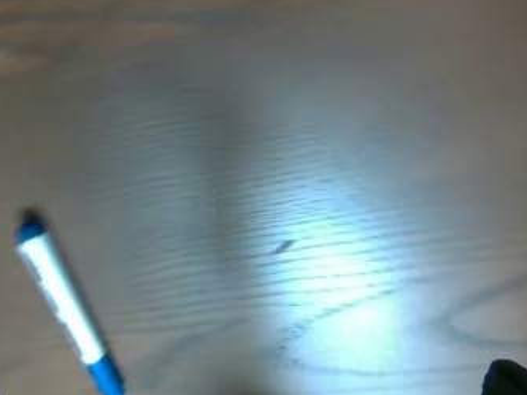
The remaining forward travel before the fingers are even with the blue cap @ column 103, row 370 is 17.9 cm.
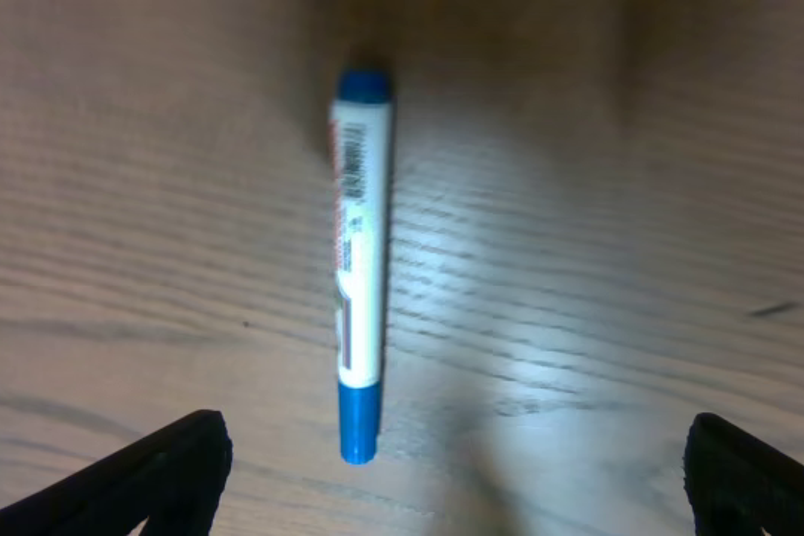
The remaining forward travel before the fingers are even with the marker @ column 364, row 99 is 6.1 cm.
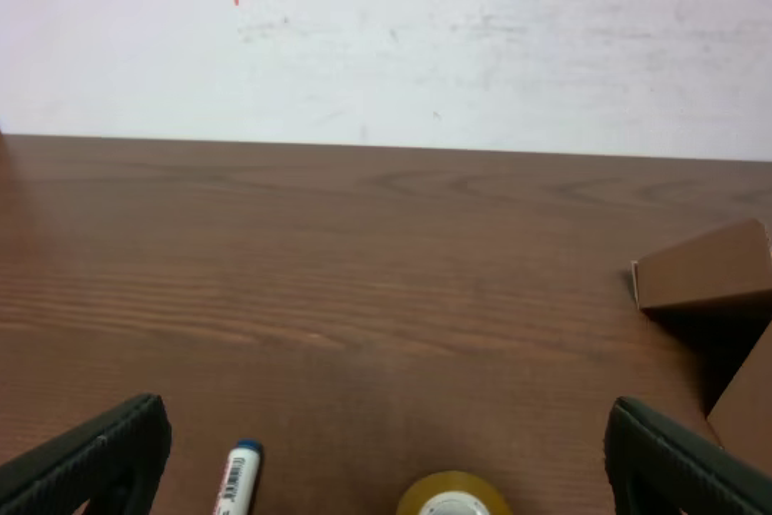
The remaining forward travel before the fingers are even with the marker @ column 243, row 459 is 9.2 cm.
